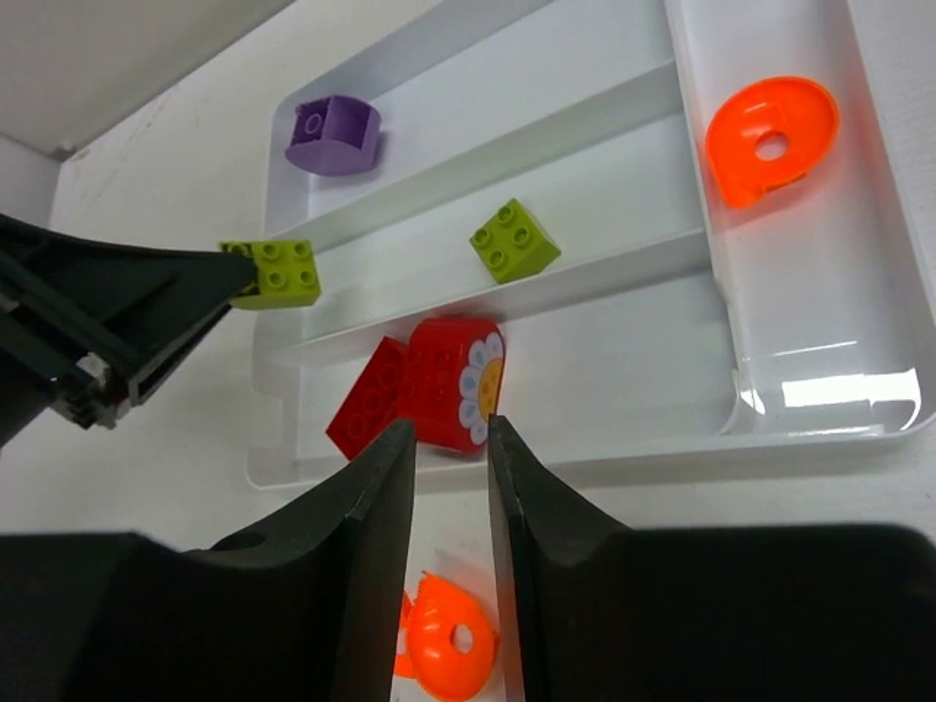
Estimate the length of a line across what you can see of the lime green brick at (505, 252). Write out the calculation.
Physical size: about 3.1 cm
Edges: (488, 268), (537, 225)
Size in the image = sqrt((537 - 488)^2 + (268 - 225)^2) = 65 px
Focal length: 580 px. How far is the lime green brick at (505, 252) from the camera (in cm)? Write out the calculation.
Depth = focal length * physical size / size in the image = 580 * 3.1 / 65 = 27.7 cm
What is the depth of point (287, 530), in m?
0.079
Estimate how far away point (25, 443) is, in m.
0.584
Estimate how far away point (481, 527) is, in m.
0.280
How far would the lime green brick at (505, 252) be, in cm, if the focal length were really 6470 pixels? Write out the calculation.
Depth = focal length * physical size / size in the image = 6470 * 3.1 / 65 = 308.6 cm
